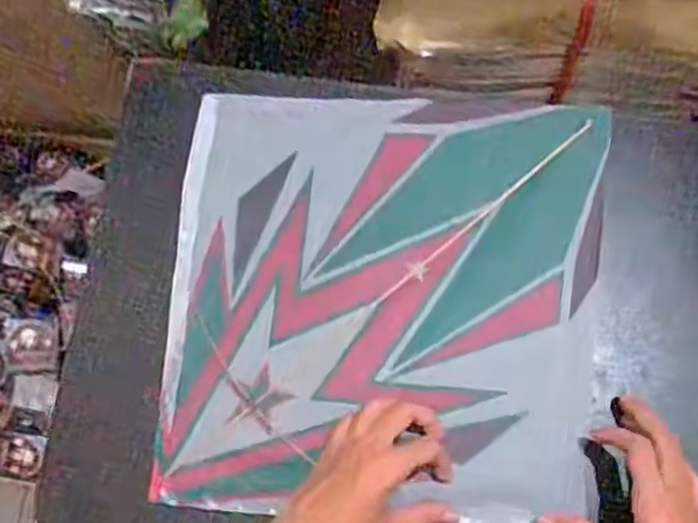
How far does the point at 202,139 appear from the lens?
2.132ft

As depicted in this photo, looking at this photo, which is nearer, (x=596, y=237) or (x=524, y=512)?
(x=524, y=512)

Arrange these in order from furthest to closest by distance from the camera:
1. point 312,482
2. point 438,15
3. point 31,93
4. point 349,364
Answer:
point 31,93 → point 438,15 → point 349,364 → point 312,482

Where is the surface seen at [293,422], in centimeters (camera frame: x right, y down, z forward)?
(-4.2, 12.6, 57.7)

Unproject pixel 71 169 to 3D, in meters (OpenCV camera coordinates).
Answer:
(-0.338, -0.109, 0.959)

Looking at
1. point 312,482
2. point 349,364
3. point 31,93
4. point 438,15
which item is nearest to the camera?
point 312,482

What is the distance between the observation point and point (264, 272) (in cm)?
61.5

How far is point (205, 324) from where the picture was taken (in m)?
0.60

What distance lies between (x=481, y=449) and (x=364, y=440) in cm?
9.9

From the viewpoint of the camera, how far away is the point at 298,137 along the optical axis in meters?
0.65

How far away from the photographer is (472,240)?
60.8 cm

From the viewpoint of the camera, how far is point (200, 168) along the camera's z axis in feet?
2.11

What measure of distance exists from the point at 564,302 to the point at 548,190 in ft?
0.32

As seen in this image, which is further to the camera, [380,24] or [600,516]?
[380,24]

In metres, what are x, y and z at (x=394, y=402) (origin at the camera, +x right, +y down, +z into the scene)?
(0.035, 0.105, 0.548)

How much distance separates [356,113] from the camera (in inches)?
25.58

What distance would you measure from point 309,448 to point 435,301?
15.2cm

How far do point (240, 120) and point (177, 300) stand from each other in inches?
6.36

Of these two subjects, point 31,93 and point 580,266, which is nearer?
point 580,266

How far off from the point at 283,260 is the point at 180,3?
0.947 feet

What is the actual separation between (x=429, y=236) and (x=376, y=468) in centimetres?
20.2

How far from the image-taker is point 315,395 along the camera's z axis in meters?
0.58

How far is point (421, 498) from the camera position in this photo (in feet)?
1.79
